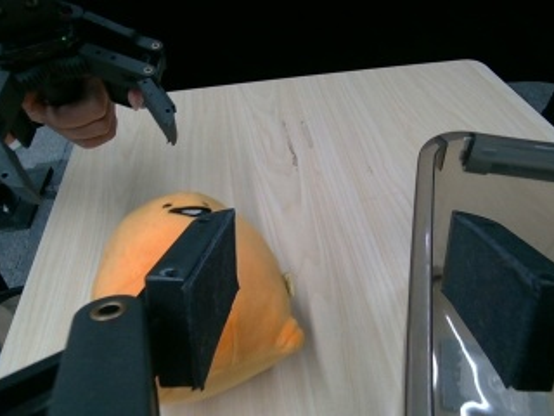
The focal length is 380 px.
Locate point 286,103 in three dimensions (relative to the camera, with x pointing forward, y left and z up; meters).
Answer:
(0.526, -0.014, 0.146)

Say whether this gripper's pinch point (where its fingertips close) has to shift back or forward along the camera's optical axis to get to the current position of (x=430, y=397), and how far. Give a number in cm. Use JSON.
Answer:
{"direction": "forward", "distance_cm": 2.8}

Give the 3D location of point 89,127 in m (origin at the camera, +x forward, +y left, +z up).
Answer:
(0.309, 0.148, 0.064)

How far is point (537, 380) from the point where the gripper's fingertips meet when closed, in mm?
60

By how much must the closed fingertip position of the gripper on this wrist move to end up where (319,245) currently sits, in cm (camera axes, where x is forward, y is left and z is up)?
(24.3, -2.4, -2.9)

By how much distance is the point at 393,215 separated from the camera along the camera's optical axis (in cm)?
37.4

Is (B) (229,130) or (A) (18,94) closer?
(A) (18,94)

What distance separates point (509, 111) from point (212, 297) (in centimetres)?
54.3

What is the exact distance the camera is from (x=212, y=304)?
81mm

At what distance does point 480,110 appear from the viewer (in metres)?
0.491

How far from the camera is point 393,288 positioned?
1.040ft

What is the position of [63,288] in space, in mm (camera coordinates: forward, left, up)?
(343, 186, -71)

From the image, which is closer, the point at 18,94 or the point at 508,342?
the point at 508,342

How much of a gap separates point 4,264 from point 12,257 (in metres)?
0.029

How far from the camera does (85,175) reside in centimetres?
44.5

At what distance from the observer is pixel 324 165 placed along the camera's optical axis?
43.3 cm

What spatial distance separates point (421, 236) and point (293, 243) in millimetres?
180

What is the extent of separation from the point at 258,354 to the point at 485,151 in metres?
0.202

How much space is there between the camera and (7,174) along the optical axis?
0.718 ft

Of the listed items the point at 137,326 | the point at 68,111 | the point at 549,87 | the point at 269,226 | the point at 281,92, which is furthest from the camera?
the point at 549,87

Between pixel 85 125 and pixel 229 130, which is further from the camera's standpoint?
pixel 229 130

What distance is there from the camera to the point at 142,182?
432 millimetres

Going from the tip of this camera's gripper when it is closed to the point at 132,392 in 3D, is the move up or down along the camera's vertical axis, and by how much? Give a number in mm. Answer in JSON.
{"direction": "down", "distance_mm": 17}

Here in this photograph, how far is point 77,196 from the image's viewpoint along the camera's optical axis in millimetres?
422

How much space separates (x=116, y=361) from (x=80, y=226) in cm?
38.0

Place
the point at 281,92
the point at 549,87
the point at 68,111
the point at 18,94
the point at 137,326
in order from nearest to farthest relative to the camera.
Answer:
the point at 137,326, the point at 18,94, the point at 68,111, the point at 281,92, the point at 549,87

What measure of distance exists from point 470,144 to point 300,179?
200mm
